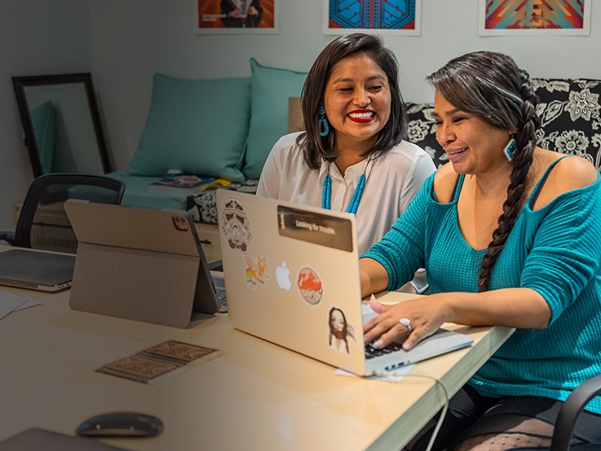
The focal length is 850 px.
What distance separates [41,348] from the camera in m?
1.54

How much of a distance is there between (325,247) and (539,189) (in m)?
0.57

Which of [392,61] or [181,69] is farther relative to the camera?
[181,69]

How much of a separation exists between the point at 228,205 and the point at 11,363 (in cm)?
46

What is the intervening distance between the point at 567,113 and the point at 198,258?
232 cm

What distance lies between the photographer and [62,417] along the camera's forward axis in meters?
1.24

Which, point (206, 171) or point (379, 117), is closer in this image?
point (379, 117)

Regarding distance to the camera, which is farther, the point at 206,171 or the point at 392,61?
the point at 206,171

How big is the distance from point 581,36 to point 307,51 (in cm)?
134

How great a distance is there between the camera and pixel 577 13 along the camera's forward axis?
3623mm

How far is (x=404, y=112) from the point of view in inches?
90.6

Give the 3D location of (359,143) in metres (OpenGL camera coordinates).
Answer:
(0.16, 0.22, -2.28)

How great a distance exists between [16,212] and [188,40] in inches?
50.5

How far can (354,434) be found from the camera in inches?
45.5

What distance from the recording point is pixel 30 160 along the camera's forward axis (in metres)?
4.57

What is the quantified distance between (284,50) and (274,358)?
3070mm

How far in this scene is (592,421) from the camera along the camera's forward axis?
1.63 meters

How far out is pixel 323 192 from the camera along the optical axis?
2275 millimetres

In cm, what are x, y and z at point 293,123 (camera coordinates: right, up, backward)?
(-3, 47, -388)

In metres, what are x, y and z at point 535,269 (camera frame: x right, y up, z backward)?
(0.44, -0.08, -1.56)

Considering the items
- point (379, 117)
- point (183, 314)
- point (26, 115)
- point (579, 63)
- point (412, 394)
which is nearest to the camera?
point (412, 394)

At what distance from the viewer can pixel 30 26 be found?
4.51 m

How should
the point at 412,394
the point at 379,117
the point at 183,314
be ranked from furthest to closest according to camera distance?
the point at 379,117, the point at 183,314, the point at 412,394
